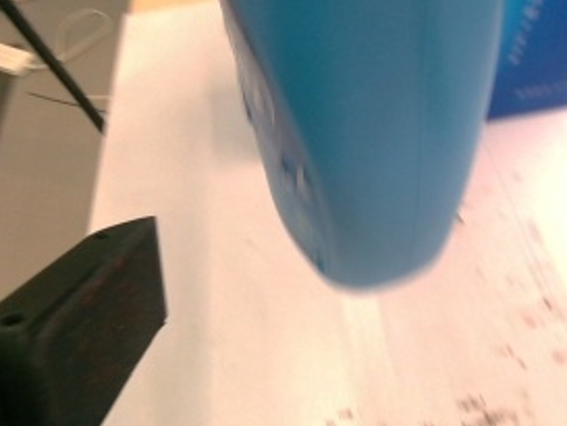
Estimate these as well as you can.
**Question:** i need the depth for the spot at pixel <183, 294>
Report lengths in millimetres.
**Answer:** 300 millimetres.

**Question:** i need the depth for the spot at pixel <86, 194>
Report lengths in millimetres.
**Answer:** 1247 millimetres.

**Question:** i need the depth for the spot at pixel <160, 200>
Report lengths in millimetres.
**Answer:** 344 millimetres.

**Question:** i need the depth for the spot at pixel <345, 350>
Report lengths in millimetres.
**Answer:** 263 millimetres.

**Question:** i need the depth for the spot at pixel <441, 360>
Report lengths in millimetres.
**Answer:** 251 millimetres.

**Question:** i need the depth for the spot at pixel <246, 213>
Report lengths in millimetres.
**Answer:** 326 millimetres.

